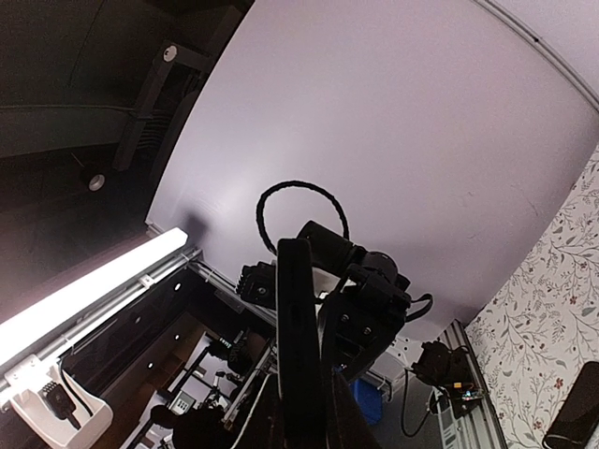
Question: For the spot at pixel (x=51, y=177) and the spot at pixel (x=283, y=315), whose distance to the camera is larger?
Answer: The spot at pixel (x=51, y=177).

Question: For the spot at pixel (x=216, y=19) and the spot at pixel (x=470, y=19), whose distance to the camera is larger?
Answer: The spot at pixel (x=216, y=19).

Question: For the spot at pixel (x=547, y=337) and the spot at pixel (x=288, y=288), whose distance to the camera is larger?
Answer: The spot at pixel (x=547, y=337).

